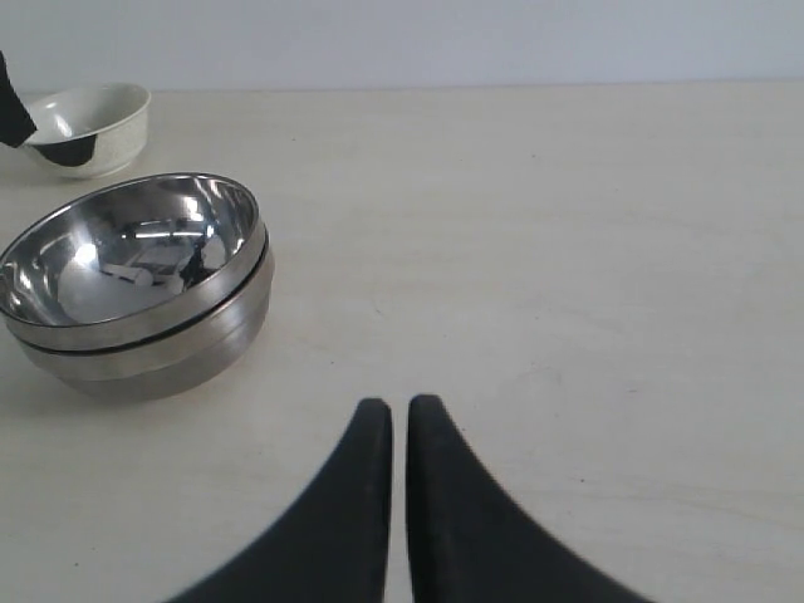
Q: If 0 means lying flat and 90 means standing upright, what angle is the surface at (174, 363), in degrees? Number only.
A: 72
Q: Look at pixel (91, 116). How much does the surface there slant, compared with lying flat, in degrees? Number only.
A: 36
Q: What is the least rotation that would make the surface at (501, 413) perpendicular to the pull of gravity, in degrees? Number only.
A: 0
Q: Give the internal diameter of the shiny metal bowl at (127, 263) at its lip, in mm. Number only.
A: 126
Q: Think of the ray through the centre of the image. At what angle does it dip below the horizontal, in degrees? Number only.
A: 41
